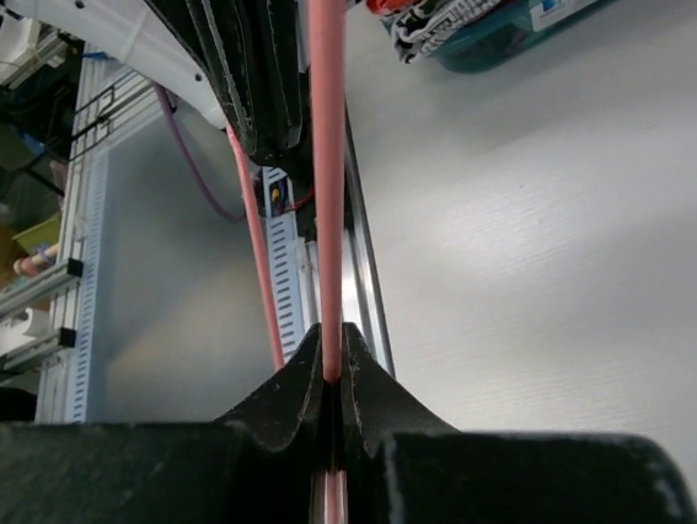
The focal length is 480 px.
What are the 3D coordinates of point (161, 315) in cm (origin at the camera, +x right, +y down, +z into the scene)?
(-25.4, 7.3, 65.0)

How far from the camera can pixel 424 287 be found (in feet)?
1.53

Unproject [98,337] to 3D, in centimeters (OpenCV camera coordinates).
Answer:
(-37.1, 11.3, 70.8)

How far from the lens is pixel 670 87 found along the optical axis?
0.41m

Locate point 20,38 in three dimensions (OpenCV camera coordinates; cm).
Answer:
(-78.7, -53.5, 114.5)

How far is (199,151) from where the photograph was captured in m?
0.72

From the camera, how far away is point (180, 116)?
78.4cm

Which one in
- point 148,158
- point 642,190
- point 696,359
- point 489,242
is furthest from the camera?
point 148,158

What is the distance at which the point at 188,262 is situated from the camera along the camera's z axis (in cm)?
65.7

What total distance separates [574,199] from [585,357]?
13.7cm

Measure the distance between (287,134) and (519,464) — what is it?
0.354ft

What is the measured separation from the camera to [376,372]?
4.08 inches

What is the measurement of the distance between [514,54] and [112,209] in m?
0.65

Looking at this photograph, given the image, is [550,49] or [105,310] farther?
[105,310]

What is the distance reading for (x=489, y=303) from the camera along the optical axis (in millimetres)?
429

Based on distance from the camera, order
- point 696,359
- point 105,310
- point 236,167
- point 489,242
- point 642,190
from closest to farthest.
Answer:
point 696,359
point 642,190
point 489,242
point 236,167
point 105,310

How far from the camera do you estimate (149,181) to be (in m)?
0.77

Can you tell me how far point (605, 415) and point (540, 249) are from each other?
5.65 inches

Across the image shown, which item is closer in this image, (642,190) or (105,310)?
(642,190)

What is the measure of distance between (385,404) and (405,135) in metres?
0.49

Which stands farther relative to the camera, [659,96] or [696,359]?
[659,96]

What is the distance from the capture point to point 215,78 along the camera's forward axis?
12.4 cm

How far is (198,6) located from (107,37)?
13.56 inches
